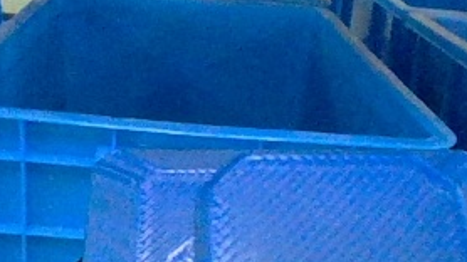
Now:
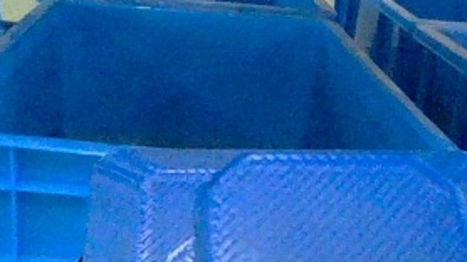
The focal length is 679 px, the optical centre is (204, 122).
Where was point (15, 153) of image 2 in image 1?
[25, 125]
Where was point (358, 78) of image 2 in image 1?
[351, 61]
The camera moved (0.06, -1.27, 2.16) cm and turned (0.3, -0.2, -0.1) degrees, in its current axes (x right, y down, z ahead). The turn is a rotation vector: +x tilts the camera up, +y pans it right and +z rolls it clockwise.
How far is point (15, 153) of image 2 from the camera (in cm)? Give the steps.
In image 1: (25, 125)
Lens distortion: small
With the camera's turn undone = (25, 125) rotated by (-0.3, 0.2, 0.1) degrees = (28, 128)
Parallax in y = 128 - 153 = -25 px
Pixels from centre = 128 - 122 = 6 px
Depth = (focal length · move down - pixels from centre · move ahead) / parallax = (679 · (-1.27) - 6 · 2.16) / (-25) = (-862.33 - 12.96) / (-25) = -875.29 / (-25) = 35.0 cm
